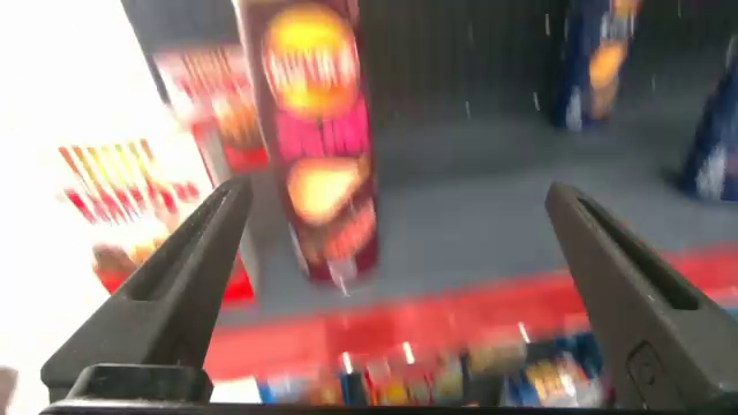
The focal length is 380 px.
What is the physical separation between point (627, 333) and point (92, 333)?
0.111 metres

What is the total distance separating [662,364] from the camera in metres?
0.075

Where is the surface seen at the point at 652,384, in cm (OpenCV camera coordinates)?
(5.8, 3.5, 7.8)

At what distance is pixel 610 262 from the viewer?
0.091 m

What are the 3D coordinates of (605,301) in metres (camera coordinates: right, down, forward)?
(0.059, 0.021, 0.093)

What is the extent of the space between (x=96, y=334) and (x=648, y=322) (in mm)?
110

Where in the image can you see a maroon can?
(317, 138)

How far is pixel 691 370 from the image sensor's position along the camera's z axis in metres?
0.068

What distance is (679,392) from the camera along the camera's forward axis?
71mm

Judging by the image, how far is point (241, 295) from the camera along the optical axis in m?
0.253

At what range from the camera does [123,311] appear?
0.246ft

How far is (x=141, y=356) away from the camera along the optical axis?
6.7 centimetres

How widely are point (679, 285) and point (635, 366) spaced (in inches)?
0.79

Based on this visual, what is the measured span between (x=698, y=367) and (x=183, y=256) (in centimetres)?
10.8

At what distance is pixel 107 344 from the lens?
0.225 ft
